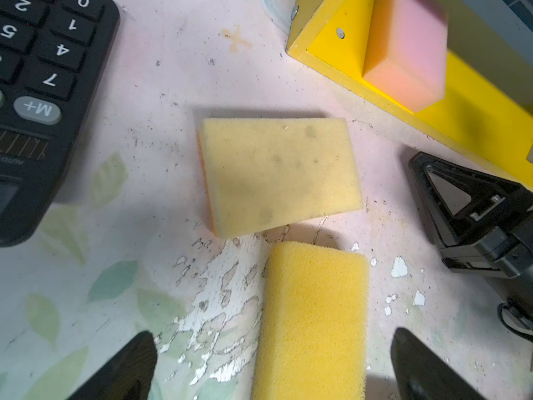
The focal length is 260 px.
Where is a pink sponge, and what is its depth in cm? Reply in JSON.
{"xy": [408, 27], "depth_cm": 22.4}
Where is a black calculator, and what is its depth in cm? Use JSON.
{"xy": [15, 29], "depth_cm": 12.5}
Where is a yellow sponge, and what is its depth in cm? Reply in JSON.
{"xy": [281, 176], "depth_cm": 17.3}
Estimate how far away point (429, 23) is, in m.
0.24
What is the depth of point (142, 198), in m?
0.15
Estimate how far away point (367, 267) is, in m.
0.18
